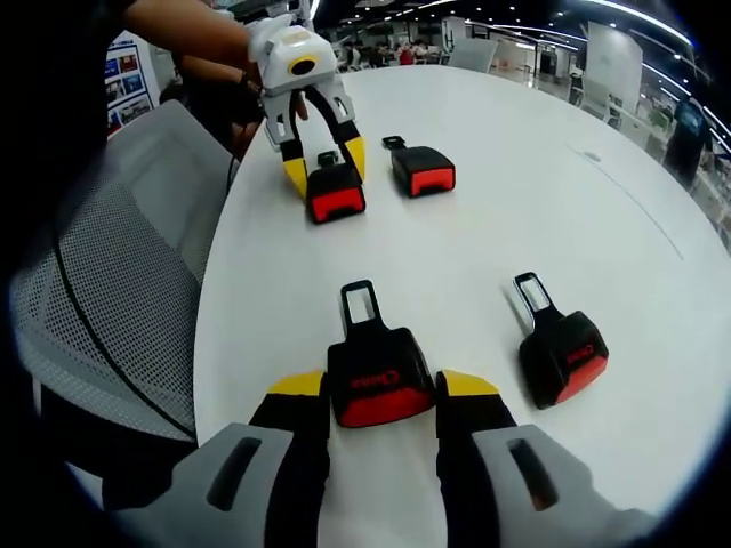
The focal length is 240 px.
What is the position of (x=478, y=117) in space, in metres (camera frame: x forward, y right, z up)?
(0.394, 0.216, 0.316)

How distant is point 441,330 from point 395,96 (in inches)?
26.13

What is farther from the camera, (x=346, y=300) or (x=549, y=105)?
(x=549, y=105)

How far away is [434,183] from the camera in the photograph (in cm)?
21.6

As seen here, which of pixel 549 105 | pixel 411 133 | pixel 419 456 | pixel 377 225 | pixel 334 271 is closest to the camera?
pixel 419 456

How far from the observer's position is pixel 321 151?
337 millimetres

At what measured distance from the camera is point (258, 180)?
31.0 centimetres

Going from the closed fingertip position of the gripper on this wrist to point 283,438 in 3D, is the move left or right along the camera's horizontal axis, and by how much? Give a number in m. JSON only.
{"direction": "left", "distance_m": 0.030}

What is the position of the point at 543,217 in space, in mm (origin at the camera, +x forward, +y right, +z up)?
(191, 166, 51)

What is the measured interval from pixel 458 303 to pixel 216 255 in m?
0.236

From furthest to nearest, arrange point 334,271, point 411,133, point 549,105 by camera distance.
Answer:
point 549,105 > point 411,133 > point 334,271

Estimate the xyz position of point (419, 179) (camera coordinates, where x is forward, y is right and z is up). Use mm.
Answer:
(211, 43, 83)

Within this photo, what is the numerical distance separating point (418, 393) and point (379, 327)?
51 millimetres

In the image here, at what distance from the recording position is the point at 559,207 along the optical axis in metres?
0.199

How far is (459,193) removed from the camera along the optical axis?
0.226 meters

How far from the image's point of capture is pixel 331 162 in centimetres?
29.1

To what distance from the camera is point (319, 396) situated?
3.24 inches

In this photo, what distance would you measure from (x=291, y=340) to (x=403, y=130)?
1.188 ft

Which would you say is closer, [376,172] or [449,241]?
[449,241]

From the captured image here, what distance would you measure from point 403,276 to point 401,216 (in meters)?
0.067

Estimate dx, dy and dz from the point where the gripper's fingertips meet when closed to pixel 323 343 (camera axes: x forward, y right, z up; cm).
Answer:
(2.1, -3.6, 1.5)

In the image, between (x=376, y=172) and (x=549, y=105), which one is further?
(x=549, y=105)

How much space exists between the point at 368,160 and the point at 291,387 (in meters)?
0.284

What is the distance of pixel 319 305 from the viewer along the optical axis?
165 millimetres

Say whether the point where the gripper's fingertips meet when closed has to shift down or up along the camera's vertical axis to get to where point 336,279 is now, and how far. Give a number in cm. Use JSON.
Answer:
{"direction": "up", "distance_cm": 5.5}

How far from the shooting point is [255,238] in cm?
22.4

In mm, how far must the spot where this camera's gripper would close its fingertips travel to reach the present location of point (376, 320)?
37
